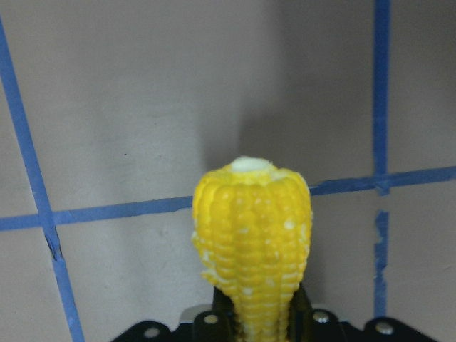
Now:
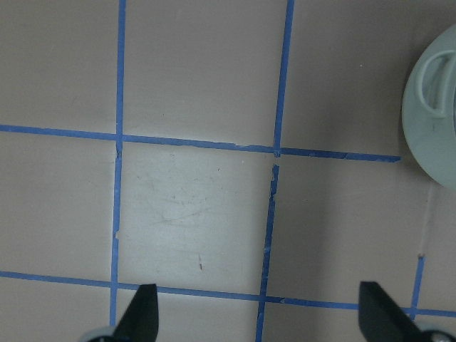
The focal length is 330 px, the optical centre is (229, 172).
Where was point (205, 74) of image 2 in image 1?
[198, 48]
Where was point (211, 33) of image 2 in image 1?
out of view
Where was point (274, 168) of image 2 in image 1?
[380, 218]
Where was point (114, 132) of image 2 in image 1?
[34, 210]
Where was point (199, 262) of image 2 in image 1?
out of view
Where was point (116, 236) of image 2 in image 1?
out of view
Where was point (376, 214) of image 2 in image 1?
out of view
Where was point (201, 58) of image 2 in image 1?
[181, 11]
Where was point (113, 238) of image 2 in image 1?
out of view
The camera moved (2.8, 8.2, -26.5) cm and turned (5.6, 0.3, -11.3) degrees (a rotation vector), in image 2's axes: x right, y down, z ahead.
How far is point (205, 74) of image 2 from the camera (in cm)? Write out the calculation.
Match in image 1: (198, 48)
Lens distortion: small
Corrected for the turn = (198, 48) rotated by (-5.6, -0.3, 11.3) degrees = (218, 80)
Parallax in x = 218 - 205 = 13 px
Pixels from centre = 218 - 229 = -11 px
Depth = (focal length * move right - pixels from centre * move ahead) / parallax = (330 * 2.8 - (-11) * (-26.5)) / 13 = (924 - 291.5) / 13 = 632.5 / 13 = 48.7 cm
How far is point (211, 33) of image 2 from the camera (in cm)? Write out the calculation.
Match in image 1: out of view, so can't triangulate
Depth ~ 47.2 cm
